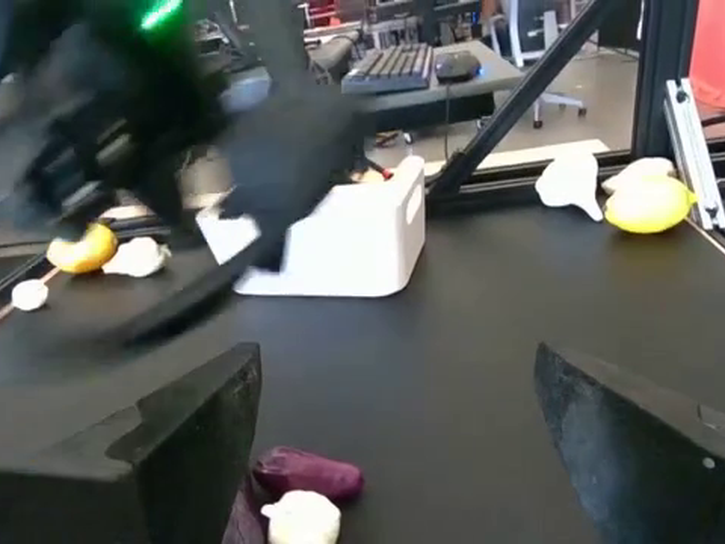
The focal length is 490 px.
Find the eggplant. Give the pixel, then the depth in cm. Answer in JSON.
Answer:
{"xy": [307, 476], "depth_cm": 25.2}

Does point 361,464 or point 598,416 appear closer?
point 598,416

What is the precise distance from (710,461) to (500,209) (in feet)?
1.613

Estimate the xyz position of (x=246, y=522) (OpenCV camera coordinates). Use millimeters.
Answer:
(-54, 117, 225)

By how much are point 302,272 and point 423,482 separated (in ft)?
0.719

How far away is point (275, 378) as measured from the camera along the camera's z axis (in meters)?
0.357

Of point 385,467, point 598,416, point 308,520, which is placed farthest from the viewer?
point 385,467

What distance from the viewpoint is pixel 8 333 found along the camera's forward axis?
48.8cm

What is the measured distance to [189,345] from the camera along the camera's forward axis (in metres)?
0.414

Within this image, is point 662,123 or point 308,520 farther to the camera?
point 662,123

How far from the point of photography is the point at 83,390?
385 millimetres

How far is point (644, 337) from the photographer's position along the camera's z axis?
1.073 ft

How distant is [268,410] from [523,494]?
0.169 metres

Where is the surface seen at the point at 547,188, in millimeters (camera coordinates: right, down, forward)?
(188, -85, 499)

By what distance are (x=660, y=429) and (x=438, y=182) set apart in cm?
49.7

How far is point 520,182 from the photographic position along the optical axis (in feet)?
1.783

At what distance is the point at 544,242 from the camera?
456 millimetres

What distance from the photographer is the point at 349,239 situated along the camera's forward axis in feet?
1.312
